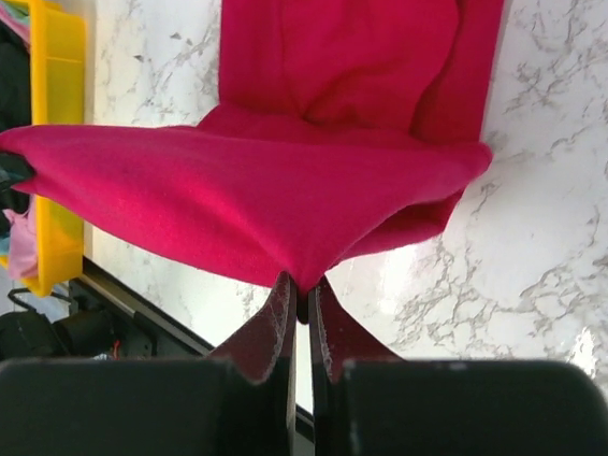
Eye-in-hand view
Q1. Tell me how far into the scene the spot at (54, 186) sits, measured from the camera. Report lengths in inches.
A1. About 9.5 in

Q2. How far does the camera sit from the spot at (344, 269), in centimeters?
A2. About 34.8 cm

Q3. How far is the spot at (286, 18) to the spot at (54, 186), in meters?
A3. About 0.203 m

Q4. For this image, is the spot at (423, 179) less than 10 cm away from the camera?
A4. No

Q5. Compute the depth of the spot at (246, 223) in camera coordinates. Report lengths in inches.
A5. About 5.9 in

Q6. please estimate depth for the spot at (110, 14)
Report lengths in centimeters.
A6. About 46.8 cm

